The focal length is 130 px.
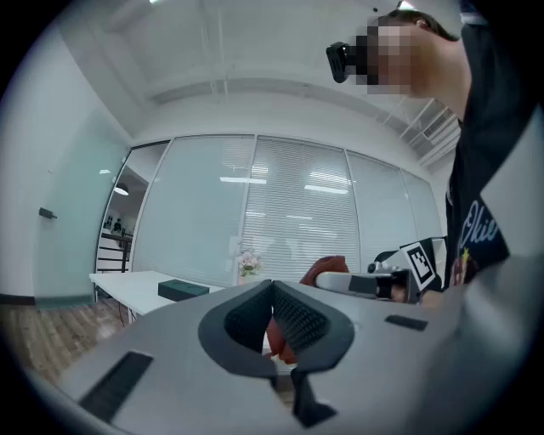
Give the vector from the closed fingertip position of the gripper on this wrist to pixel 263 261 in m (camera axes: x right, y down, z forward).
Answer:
(-0.077, 0.294, 0.862)

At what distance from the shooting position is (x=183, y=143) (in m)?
1.225

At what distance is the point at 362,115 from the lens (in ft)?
4.871

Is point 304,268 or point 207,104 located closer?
point 304,268

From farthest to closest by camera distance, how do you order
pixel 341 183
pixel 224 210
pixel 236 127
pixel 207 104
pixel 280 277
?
1. pixel 207 104
2. pixel 236 127
3. pixel 341 183
4. pixel 224 210
5. pixel 280 277

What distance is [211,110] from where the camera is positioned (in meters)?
1.346

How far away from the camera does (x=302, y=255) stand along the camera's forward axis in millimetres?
996

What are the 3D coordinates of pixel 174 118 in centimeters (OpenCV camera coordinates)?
(-141.3, -143.7, 131.3)

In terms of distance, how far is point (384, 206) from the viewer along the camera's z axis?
112.7cm

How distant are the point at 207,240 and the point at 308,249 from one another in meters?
0.837

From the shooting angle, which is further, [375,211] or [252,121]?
[252,121]

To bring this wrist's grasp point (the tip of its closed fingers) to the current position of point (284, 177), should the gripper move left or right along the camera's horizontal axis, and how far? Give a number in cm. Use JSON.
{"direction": "right", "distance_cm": 10.7}

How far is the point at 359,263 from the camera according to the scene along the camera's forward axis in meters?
0.987

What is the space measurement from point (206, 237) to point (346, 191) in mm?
1363

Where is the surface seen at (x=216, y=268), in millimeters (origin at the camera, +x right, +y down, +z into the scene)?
(-451, 415, 953)

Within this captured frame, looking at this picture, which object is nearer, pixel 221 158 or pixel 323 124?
pixel 221 158

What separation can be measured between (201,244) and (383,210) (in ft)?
5.983

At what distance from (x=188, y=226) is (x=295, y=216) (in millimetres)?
946

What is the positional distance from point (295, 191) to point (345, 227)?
0.559m

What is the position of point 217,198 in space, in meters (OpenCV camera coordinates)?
(-0.490, -0.168, 1.088)

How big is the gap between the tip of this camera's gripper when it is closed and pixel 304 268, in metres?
0.967

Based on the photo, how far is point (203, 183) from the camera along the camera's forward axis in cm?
111.6

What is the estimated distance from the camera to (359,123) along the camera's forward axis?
1.416 m

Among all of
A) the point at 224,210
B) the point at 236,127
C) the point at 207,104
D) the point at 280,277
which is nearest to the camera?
the point at 280,277

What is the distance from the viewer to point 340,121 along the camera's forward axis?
1.389 metres

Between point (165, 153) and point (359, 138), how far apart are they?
7.977 feet

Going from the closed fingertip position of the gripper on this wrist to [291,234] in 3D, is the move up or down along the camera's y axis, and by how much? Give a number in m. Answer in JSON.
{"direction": "down", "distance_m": 0.093}
